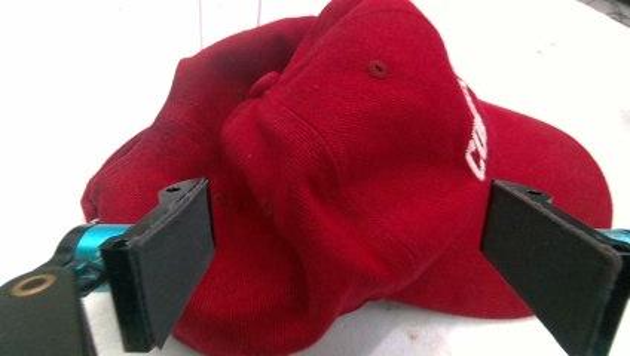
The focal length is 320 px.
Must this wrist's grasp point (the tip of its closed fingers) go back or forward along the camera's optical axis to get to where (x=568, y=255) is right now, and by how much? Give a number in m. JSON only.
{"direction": "back", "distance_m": 0.045}

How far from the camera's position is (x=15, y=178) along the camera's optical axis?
160mm

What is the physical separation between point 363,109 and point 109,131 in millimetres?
156

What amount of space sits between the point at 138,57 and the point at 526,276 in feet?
0.836

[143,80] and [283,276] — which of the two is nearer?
[283,276]

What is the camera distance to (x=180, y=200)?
0.081m

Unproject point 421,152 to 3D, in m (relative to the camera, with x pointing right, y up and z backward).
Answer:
(0.039, 0.010, -0.119)

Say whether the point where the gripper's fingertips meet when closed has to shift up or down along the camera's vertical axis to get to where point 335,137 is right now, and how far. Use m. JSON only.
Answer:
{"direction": "up", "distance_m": 0.020}

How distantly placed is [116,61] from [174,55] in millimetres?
38

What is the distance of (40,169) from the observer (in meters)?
0.165

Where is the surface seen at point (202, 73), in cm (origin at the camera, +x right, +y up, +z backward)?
(-5.8, 5.4, -16.5)

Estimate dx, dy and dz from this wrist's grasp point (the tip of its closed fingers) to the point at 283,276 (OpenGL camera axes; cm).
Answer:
(-2.1, -2.8, -0.2)

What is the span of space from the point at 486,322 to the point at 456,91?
113 millimetres

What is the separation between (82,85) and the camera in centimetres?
20.2

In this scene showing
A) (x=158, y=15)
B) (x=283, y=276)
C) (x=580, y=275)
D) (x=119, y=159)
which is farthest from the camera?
(x=158, y=15)

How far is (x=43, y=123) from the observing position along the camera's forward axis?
0.588 ft

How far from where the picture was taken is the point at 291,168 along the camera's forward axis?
100 mm

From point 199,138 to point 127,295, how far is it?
10.8cm

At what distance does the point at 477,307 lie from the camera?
0.154 meters

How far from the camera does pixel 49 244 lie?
14.5 cm

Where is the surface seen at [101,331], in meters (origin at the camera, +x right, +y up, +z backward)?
(-0.077, -0.055, -0.115)

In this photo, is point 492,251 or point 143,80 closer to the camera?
point 492,251

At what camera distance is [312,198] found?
3.96 inches

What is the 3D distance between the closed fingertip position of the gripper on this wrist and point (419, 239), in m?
0.031

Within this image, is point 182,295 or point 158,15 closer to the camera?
point 182,295

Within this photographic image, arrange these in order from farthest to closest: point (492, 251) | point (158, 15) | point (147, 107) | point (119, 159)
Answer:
1. point (158, 15)
2. point (147, 107)
3. point (119, 159)
4. point (492, 251)
